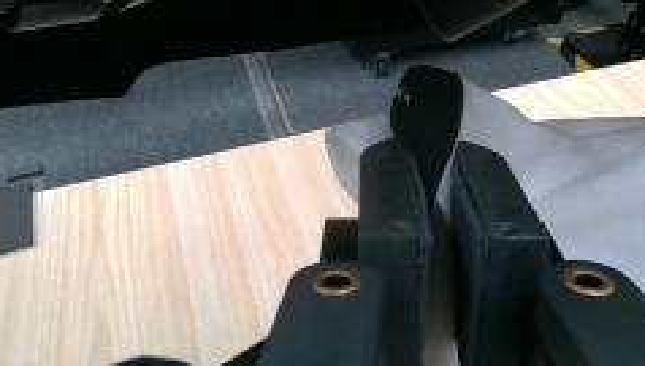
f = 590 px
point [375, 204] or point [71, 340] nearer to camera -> Point [375, 204]
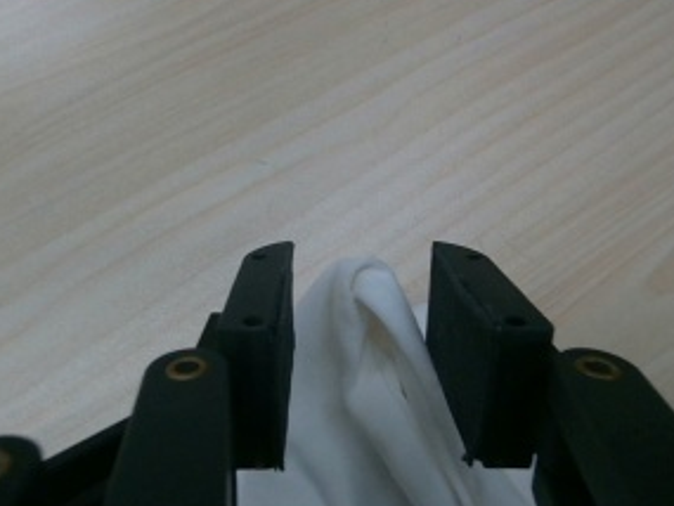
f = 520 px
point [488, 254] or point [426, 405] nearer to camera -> Point [426, 405]
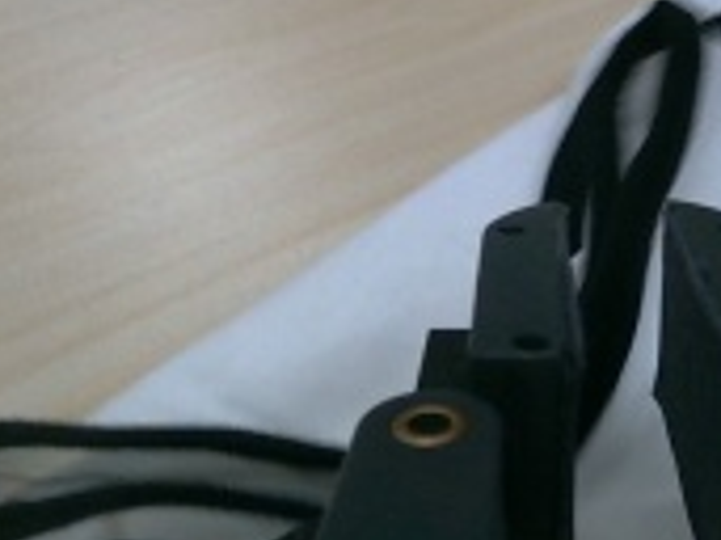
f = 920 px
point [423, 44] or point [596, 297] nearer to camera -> Point [596, 297]
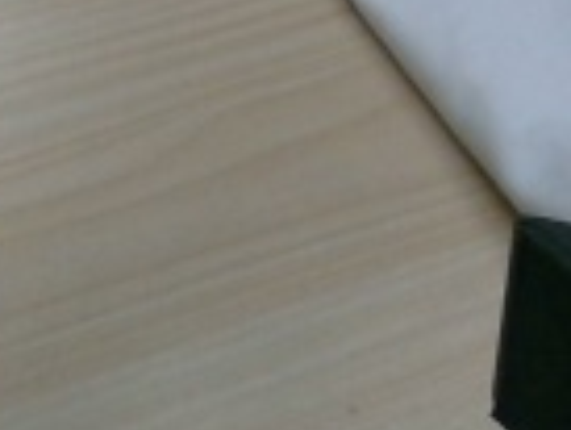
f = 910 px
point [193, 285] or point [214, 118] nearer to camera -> Point [193, 285]
